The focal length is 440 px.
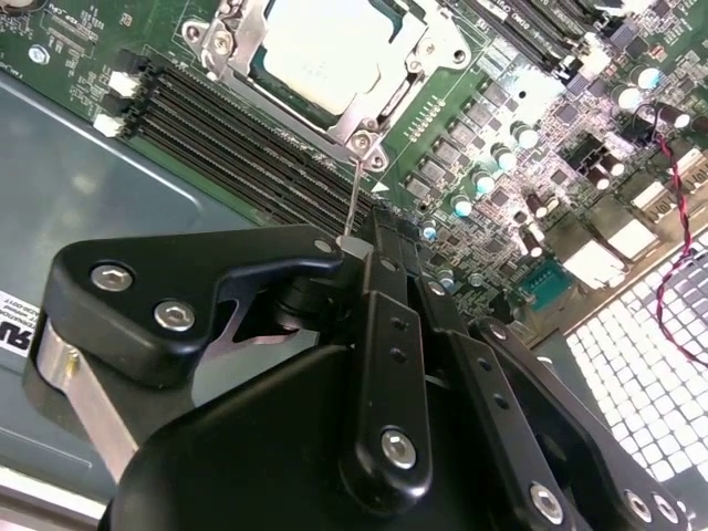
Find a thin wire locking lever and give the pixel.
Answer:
[354, 193]

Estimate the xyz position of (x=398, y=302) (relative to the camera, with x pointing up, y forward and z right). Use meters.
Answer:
(-0.009, 0.101, 0.011)

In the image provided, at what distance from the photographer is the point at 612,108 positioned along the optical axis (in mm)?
186

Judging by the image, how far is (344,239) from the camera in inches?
5.27

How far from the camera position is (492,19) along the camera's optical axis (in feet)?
0.55

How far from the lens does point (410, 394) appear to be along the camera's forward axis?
0.07m

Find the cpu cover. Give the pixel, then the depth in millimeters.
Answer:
[382, 110], 186 millimeters

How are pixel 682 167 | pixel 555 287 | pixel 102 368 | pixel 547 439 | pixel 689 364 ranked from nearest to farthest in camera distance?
1. pixel 102 368
2. pixel 547 439
3. pixel 689 364
4. pixel 682 167
5. pixel 555 287

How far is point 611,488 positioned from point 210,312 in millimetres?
78

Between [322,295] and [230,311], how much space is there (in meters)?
0.02

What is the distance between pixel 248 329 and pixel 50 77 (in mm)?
170

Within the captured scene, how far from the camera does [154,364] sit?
67 millimetres

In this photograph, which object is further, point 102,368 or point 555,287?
point 555,287

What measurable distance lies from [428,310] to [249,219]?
138 millimetres

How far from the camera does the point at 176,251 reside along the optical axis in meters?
0.09

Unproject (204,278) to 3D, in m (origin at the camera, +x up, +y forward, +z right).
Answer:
(-0.003, 0.083, -0.028)

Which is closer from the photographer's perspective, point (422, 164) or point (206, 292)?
point (206, 292)

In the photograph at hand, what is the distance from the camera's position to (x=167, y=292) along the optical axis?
7.6 cm

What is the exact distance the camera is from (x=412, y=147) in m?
0.20
